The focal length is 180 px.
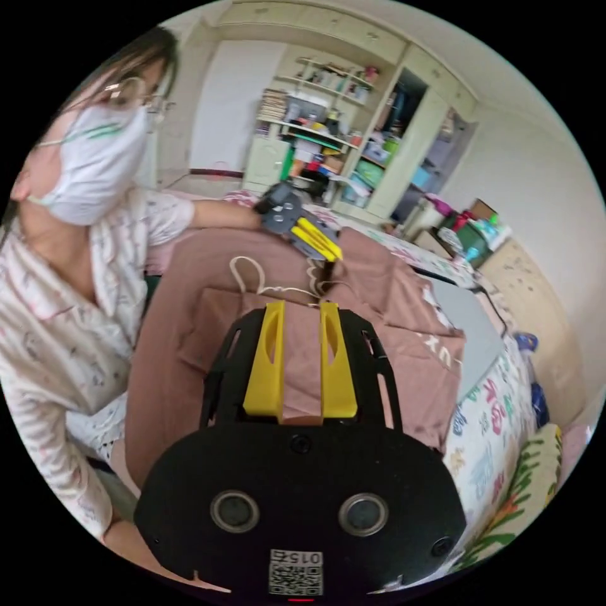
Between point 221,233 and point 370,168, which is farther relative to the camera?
point 370,168

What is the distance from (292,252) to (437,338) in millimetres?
574

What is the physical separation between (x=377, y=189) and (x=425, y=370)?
11.317 ft

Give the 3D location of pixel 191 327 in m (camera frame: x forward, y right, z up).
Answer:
(0.315, -0.223, -0.035)

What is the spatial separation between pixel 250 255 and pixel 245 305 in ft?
0.685

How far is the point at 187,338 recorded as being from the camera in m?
0.300

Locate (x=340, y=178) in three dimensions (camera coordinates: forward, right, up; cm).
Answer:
(221.1, 54.9, 192.9)

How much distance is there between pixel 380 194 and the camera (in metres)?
2.766

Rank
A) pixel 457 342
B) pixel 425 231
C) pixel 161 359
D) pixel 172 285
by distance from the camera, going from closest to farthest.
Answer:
pixel 161 359 → pixel 172 285 → pixel 457 342 → pixel 425 231

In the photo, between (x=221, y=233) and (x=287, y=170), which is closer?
(x=221, y=233)

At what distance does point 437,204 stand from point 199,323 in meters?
3.399

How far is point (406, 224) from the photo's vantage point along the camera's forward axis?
2.761m

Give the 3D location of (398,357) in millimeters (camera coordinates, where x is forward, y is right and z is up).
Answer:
(418, 246, -125)

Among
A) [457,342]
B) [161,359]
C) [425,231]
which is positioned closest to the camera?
[161,359]

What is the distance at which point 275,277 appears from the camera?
468mm

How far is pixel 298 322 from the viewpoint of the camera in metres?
0.392

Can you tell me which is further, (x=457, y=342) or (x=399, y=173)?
(x=399, y=173)

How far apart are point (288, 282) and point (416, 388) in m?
0.436

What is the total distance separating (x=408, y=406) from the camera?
340 millimetres

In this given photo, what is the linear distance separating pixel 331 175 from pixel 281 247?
254.2 centimetres

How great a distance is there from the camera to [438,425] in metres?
0.318

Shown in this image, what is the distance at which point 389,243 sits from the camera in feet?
3.461

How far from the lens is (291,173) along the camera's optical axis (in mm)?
2643
